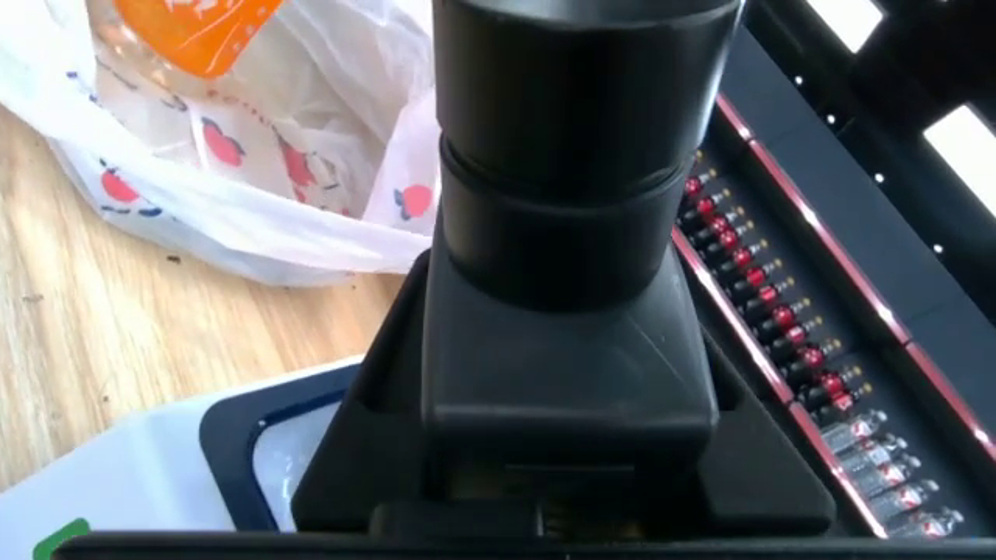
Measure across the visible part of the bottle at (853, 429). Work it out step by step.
Physical span: about 20.1 cm
Endpoints: (827, 443), (884, 415)
Span in pixels = sqrt((884 - 827)^2 + (443 - 415)^2) = 64 px
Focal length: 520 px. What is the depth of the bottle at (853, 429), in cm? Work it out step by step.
Depth = focal length * physical span / span in pixels = 520 * 20.1 / 64 = 163.3 cm
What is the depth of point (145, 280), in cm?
22.1
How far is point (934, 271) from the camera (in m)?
1.69
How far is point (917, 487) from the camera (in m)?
1.57
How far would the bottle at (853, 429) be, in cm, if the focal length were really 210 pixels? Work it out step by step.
Depth = focal length * physical span / span in pixels = 210 * 20.1 / 64 = 66.0 cm
